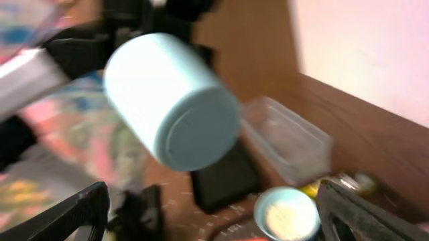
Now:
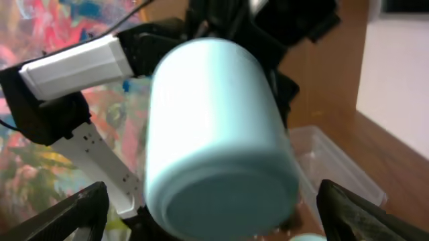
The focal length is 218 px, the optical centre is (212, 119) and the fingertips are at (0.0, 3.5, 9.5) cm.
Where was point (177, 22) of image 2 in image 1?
[93, 24]
